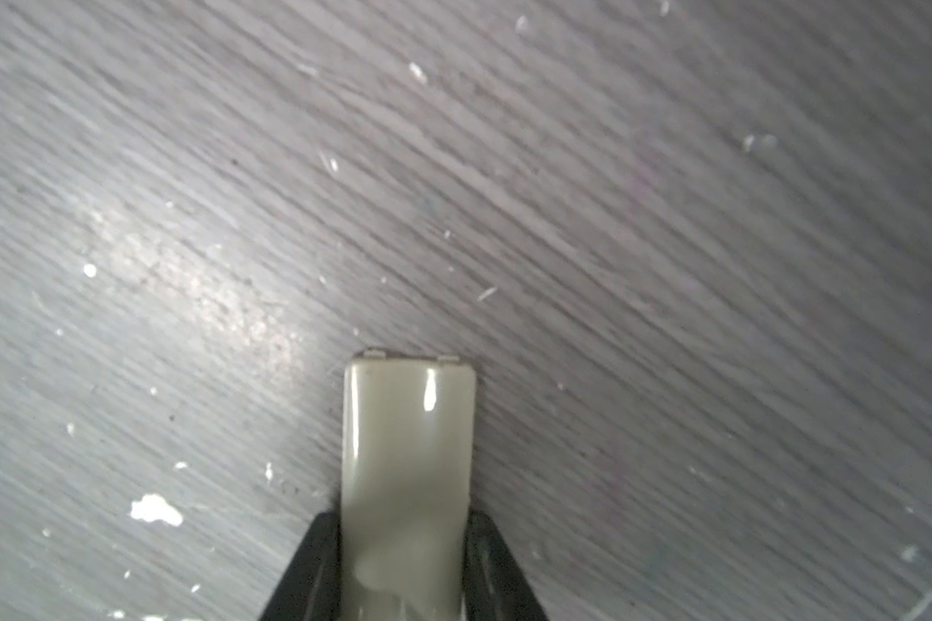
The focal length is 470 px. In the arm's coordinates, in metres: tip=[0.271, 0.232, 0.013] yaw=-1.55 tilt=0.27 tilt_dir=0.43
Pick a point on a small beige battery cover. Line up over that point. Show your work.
Small beige battery cover: at (407, 446)
Where the gripper would land: (399, 535)
Offset right in the picture ≈ 0.001 m
Offset up in the picture ≈ 0.021 m
Picture right, in the arm's axes = (cos(yaw), sin(yaw)) = (cos(-1.55), sin(-1.55)) = (0.021, -1.000)
Picture up, in the arm's axes = (-sin(yaw), cos(yaw)) = (1.000, 0.021)
Move = offset right · picture right + offset up · picture up = 0.001 · (0.021, -1.000) + 0.021 · (1.000, 0.021) = (0.021, -0.001) m
Goal = tip + move = (0.271, 0.232) + (0.021, -0.001) = (0.292, 0.231) m
Length of the move = √(0.021² + (-0.001)²) = 0.021 m
Lined up before the move (within 0.02 m)? 0.021 ≥ 0.02, so no
